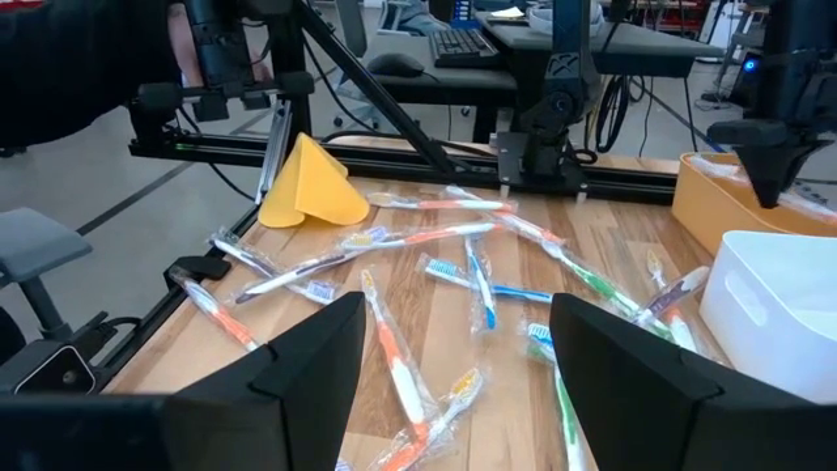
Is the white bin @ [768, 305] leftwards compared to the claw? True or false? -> false
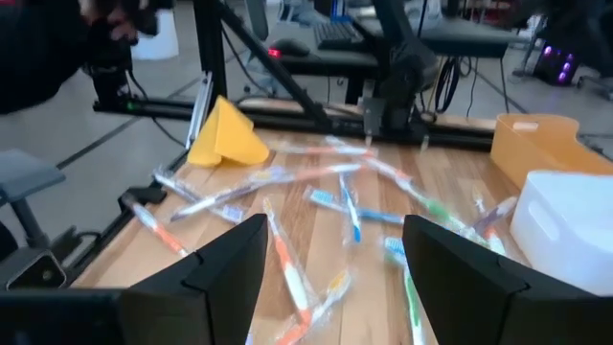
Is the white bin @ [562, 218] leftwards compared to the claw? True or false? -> false
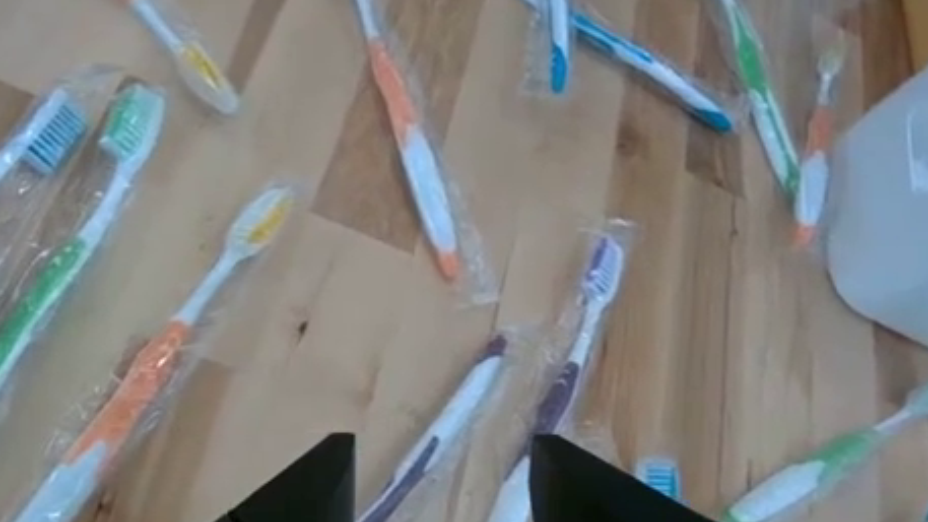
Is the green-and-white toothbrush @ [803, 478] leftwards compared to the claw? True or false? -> false
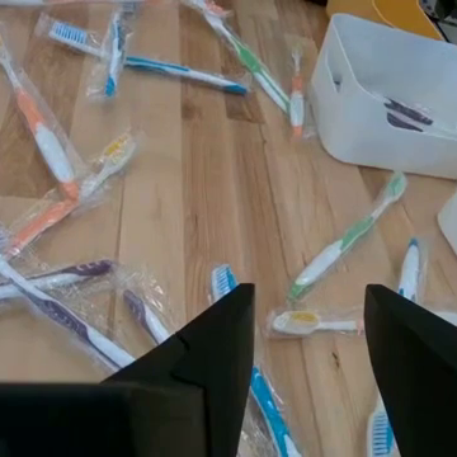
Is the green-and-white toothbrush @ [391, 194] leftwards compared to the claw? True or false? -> false
